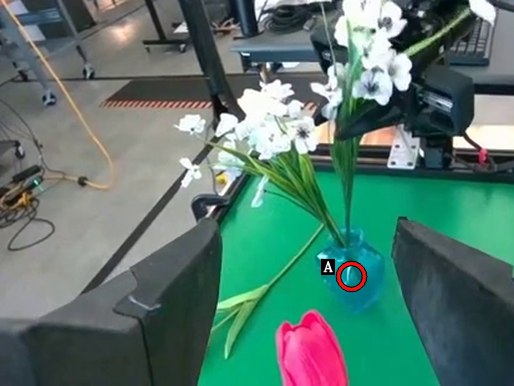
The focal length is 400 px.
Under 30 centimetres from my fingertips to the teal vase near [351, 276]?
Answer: Nope.
